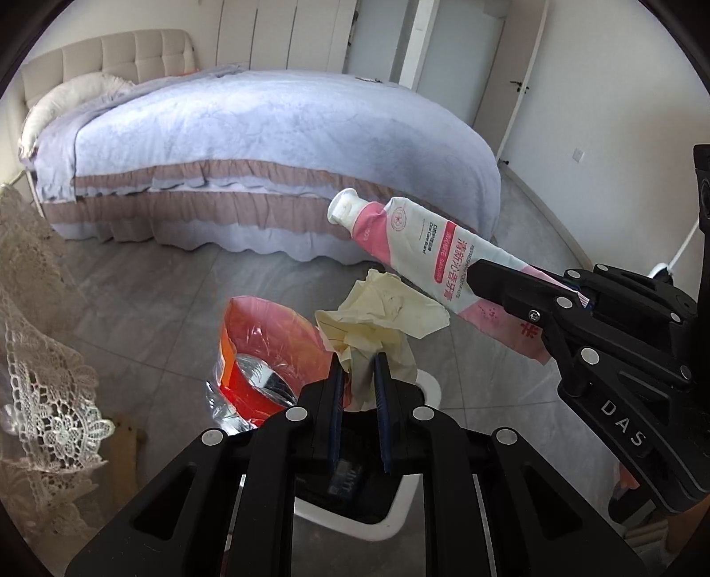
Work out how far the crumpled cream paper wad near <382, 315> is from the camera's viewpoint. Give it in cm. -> Roughly 12.6 centimeters from the viewpoint.
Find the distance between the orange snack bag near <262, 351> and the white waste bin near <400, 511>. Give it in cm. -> It comes to 21.8 centimeters.
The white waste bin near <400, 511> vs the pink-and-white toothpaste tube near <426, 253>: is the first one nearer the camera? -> no
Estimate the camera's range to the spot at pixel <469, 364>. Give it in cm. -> I'd say 68.4 centimeters.
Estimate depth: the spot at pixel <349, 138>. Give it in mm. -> 516 millimeters from the camera.
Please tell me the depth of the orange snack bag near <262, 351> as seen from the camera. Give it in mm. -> It's 112 millimeters away.
